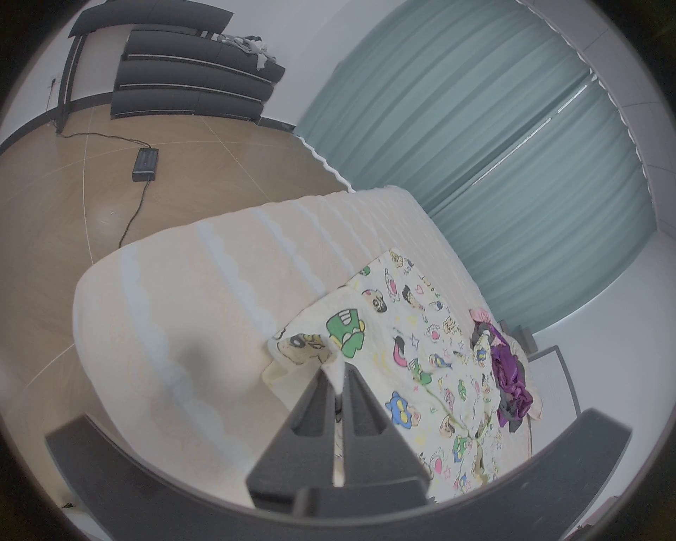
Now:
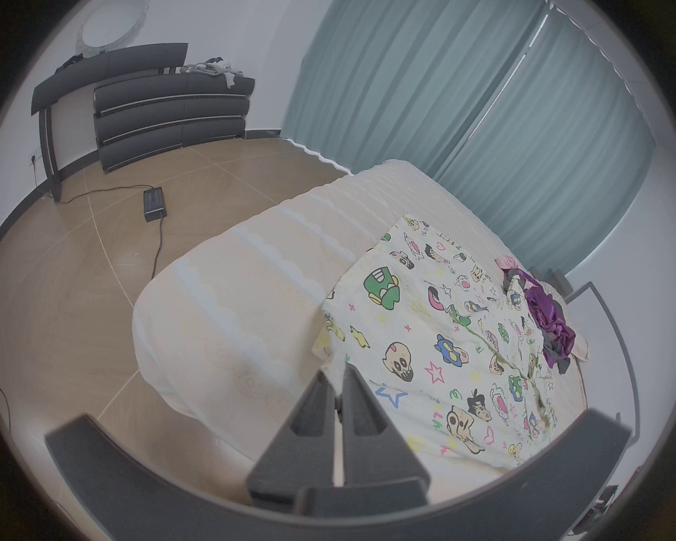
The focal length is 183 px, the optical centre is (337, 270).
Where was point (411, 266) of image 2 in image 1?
[383, 309]
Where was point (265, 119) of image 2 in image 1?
[282, 111]
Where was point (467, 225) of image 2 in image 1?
[450, 269]
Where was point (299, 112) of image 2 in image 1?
[318, 114]
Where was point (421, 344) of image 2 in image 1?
hidden
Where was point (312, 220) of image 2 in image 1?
[288, 235]
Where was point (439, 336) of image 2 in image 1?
[395, 393]
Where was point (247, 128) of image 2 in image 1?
[263, 115]
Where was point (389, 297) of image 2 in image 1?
[351, 344]
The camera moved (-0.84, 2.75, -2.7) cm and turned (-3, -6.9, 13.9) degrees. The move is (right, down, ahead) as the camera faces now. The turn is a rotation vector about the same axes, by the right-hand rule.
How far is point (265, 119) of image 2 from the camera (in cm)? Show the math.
Same point in image 1: (282, 111)
Lens distortion: too large to triangulate
Estimated depth ≈ 140.4 cm
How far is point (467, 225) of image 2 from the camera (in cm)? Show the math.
Same point in image 1: (450, 269)
Lens distortion: too large to triangulate
Estimated depth ≈ 68.8 cm
